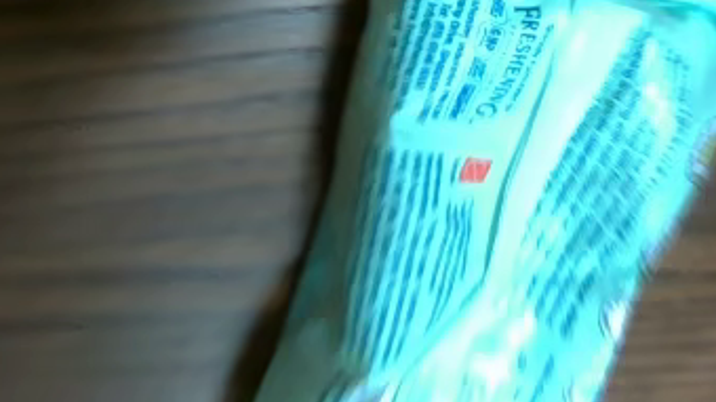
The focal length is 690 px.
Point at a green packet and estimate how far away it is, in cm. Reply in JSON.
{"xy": [561, 68], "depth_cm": 11.4}
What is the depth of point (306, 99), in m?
0.134
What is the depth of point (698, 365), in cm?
19.9
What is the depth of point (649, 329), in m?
0.188
